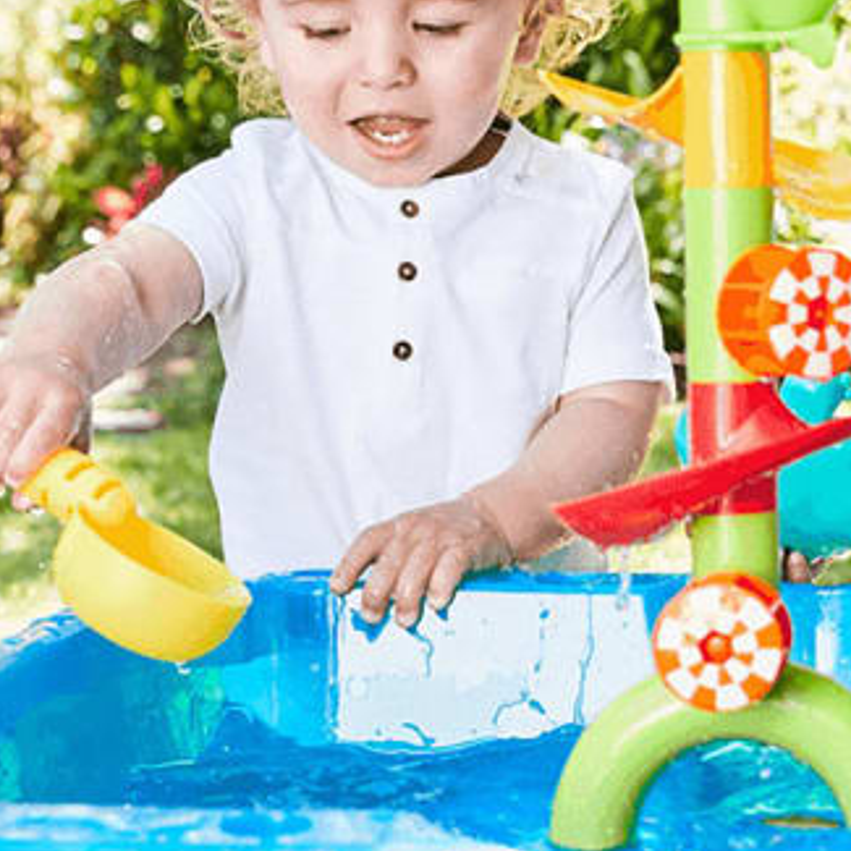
The surface at 386,611 has a depth from the camera of 1.66 m.
The additional distance from the camera to the surface at 365,208, beyond the yellow scoop toy @ 132,566, is 0.37 m.
Going straight from the yellow scoop toy @ 132,566 to the surface at 354,441 covers 0.41 m.
